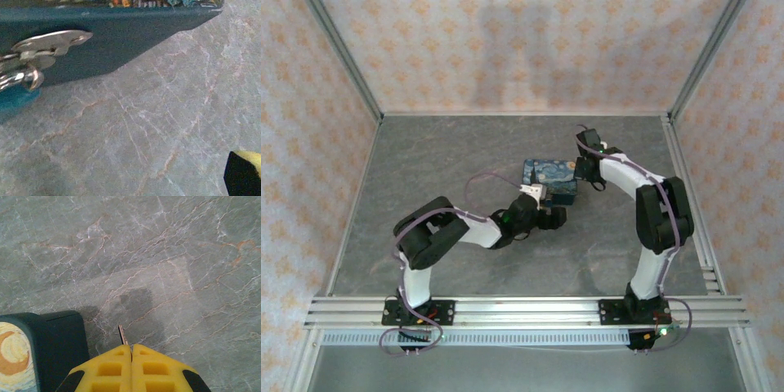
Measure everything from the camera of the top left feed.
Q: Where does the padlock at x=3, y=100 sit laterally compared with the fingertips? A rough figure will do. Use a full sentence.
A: The lateral shift required before the jaws line up with the padlock at x=3, y=100 is 3 centimeters left.
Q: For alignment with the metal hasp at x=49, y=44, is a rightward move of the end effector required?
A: no
